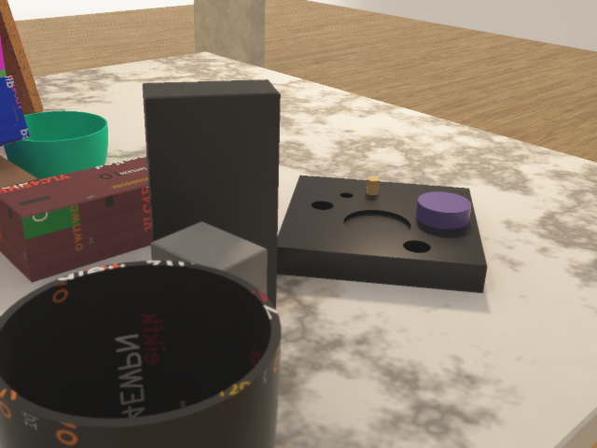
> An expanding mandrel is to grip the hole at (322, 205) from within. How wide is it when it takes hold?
18 mm.
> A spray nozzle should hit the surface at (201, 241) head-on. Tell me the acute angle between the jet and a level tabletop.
90 deg.
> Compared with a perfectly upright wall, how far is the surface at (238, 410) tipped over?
0 deg.
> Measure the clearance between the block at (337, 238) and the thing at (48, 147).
191 mm.
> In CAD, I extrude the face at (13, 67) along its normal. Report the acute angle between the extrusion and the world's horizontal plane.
22 deg.
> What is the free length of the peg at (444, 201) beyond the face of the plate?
14 mm.
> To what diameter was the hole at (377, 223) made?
51 mm.
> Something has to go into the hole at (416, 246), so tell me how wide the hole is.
20 mm.
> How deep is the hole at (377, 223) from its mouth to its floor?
4 mm.
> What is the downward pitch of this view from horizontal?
25 deg.
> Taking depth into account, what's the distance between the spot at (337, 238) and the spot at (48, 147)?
286 mm.
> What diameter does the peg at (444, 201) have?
41 mm.
